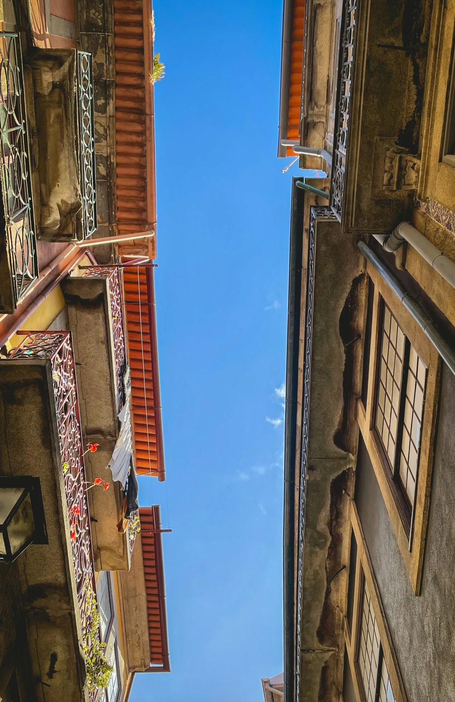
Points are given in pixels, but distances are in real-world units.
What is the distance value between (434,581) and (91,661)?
5465mm

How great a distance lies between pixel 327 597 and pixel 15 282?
31.7ft

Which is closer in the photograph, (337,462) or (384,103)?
(384,103)

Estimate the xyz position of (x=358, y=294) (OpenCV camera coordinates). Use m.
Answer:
(2.31, -0.99, 10.08)

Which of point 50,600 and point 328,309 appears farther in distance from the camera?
point 328,309

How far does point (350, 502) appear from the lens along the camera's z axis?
11173 millimetres

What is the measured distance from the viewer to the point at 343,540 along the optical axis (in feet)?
37.9

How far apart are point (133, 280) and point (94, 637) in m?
7.51

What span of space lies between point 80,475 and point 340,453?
5136mm

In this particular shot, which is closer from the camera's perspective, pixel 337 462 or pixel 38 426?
pixel 38 426

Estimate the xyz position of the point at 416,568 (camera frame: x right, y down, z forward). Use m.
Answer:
(2.30, 2.65, 6.74)

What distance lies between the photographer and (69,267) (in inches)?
396

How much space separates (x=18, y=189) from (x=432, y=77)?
15.5 feet

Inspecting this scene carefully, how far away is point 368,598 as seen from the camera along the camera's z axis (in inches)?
381

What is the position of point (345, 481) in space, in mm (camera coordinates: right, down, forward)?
(2382, 2643, 11237)

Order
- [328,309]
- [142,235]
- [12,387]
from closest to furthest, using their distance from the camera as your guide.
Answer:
[12,387] → [328,309] → [142,235]

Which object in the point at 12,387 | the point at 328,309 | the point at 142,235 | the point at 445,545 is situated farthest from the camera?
the point at 142,235

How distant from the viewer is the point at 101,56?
10881mm

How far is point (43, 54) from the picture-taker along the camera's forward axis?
7411mm

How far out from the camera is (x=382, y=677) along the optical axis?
8.82 m

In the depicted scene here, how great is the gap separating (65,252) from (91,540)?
4991 millimetres

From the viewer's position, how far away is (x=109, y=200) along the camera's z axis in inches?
461

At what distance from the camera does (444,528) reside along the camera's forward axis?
5.91 metres
